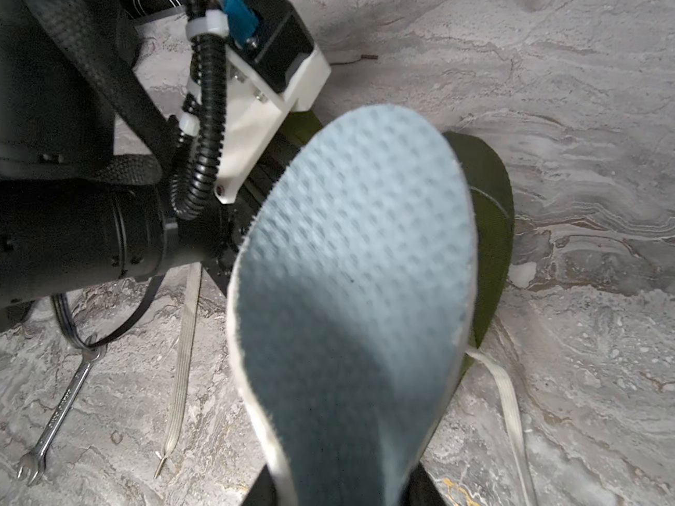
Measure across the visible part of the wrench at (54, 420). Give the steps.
Actual size ≈ 13.5 cm
Opposite edges: (25, 478), (90, 350)
Size in the image = √((90 − 25)² + (478 − 350)²) = 144 px
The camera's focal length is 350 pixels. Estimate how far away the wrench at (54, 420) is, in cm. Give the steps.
Depth = focal length × actual size / size in the image = 350 × 13.5 / 144 = 32.8 cm
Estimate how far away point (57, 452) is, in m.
0.340
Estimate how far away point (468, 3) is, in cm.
31.1
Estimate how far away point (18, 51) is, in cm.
12.5
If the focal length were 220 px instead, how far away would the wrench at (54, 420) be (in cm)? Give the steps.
Depth = focal length × actual size / size in the image = 220 × 13.5 / 144 = 20.6 cm
